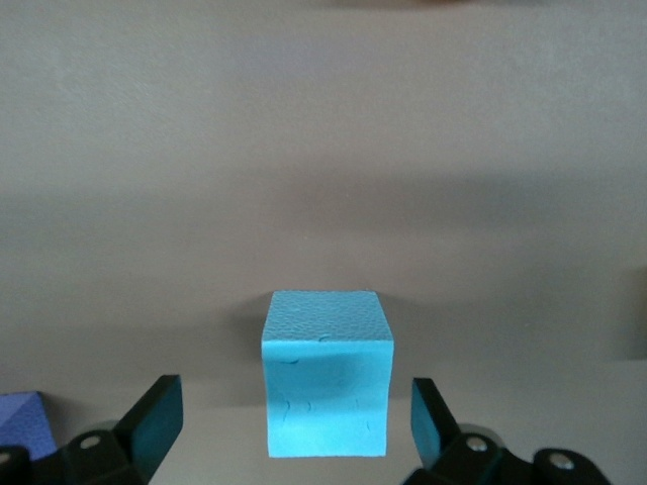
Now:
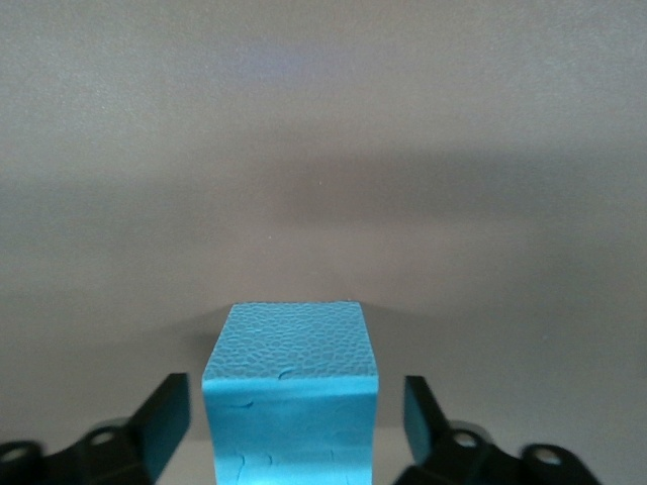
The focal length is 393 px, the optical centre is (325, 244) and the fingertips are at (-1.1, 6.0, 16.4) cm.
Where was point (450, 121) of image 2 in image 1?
[450, 149]
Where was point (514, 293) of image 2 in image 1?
[502, 287]
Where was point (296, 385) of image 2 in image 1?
[332, 347]
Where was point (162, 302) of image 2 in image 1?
[217, 288]
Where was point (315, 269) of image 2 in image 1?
[341, 264]
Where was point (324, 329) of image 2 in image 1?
[349, 310]
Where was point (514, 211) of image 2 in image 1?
[501, 221]
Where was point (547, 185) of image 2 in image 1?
[527, 200]
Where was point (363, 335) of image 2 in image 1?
[380, 314]
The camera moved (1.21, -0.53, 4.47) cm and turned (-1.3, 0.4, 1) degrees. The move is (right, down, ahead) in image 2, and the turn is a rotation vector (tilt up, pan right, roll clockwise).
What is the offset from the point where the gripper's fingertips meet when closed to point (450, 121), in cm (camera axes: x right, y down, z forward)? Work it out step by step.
Match in image 1: (450, 149)
Lens distortion: small
With the camera's turn undone = (450, 149) rotated by (1.3, -0.4, -1) degrees = (446, 138)
Shift in y = 138 − 121 = 17 px
Pixels from centre = 138 − 244 = -106 px
Depth = (focal length × move down − pixels from centre × move ahead) / shift = (393 × (-0.53) − (-106) × 4.47) / 17 = (-208.29 − (-473.82)) / 17 = 265.53 / 17 = 15.6 cm
Right of the camera = (x − centre x) × depth / focal length = (450 − 325) × 15.6 / 393 = 5.0 cm
Down from the camera = (y − centre y) × depth / focal length = (121 − 244) × 15.6 / 393 = -4.9 cm
Offset = (right, down, depth) − fingertips = (5.0, -4.9, 15.6) − (-1.1, 6.0, 16.4) = (6.1, -10.9, -0.8) cm
Between the fingers? no
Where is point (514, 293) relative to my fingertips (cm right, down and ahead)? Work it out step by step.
Match in image 1: (502, 287)
Lens distortion: small
With the camera's turn undone = (502, 287) rotated by (1.3, -0.4, -1) degrees = (499, 275)
Shift in y = 275 − 293 = -18 px
Pixels from centre = 275 − 244 = 31 px
Depth = (focal length × move down − pixels from centre × move ahead) / shift = (393 × (-0.53) − 31 × 4.47) / (-18) = (-208.29 − 138.57) / (-18) = -346.86 / (-18) = 19.3 cm
Right of the camera = (x − centre x) × depth / focal length = (514 − 325) × 19.3 / 393 = 9.3 cm
Down from the camera = (y − centre y) × depth / focal length = (293 − 244) × 19.3 / 393 = 2.4 cm
Offset = (right, down, depth) − fingertips = (9.3, 2.4, 19.3) − (-1.1, 6.0, 16.4) = (10.4, -3.6, 2.9) cm
Between the fingers? no
